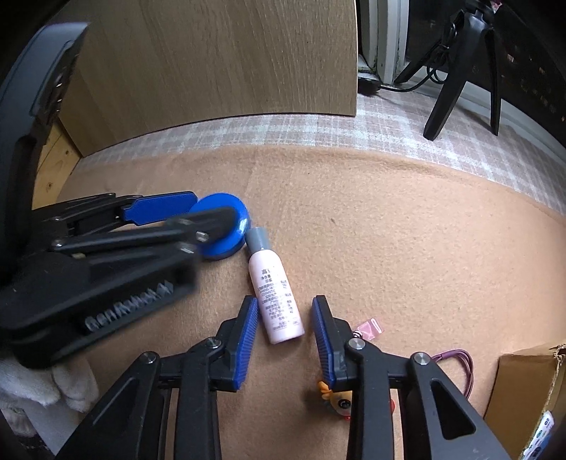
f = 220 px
I'm wondering whether the small pale bottle at 276,300 is less wide than 1 cm. -> no
Now find how far the wooden board at 148,83 is from the small pale bottle at 276,300. -> 29.1 cm
Compare the small pale bottle at 276,300 with the wooden board at 148,83: which one is closer to the camera? -> the small pale bottle
